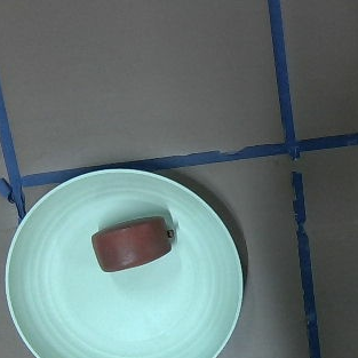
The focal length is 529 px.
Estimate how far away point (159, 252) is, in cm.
44.0
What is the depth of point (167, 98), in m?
0.452
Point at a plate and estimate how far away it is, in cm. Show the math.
Pixel: (126, 345)
Edges: (6, 283), (243, 283)
Apparent size = 243 − 6 = 237 px
Actual size ≈ 20.1 cm
Depth = focal length × actual size / apparent size = 529 × 20.1 / 237 = 44.9 cm
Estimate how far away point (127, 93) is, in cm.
45.0
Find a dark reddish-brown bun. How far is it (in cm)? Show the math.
Pixel: (131, 245)
Edges: (96, 254), (171, 233)
Apparent size = √((171 − 96)² + (254 − 233)²) = 78 px
Actual size ≈ 6.4 cm
Depth = focal length × actual size / apparent size = 529 × 6.4 / 78 = 43.4 cm
